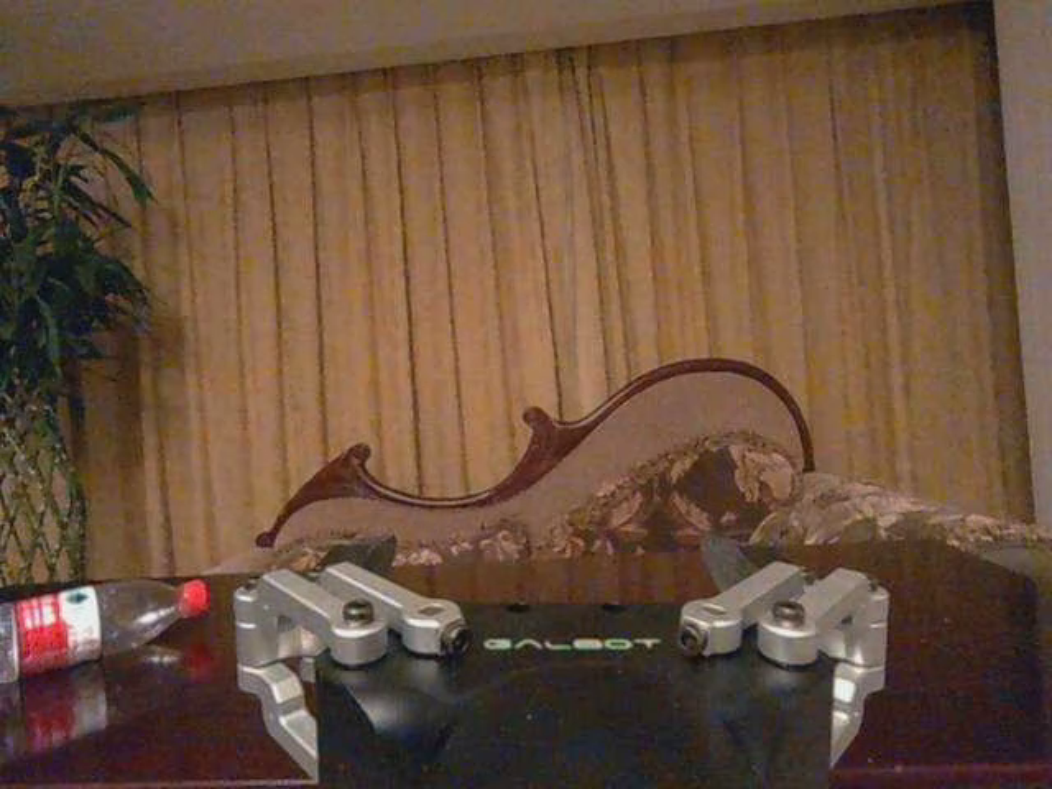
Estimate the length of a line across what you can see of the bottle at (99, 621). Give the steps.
Physical size ~ 5.9 cm
Edges: (91, 586), (108, 653)
Size in pixels = sqrt((108 - 91)**2 + (653 - 586)**2) = 69 px
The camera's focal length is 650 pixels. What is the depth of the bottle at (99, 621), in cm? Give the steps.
Depth = focal length * physical size / size in pixels = 650 * 5.9 / 69 = 55.6 cm
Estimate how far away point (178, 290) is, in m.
2.571
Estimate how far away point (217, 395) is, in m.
2.564
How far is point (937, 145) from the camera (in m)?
2.384
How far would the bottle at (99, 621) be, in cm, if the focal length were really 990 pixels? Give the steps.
Depth = focal length * physical size / size in pixels = 990 * 5.9 / 69 = 84.7 cm
